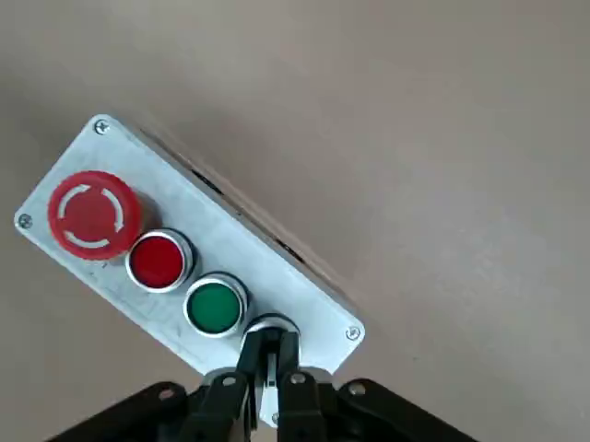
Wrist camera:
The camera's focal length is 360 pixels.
Find which of pixel (114, 180) and pixel (477, 388) lies farther from the camera. Tell me briefly.
It would be pixel (477, 388).
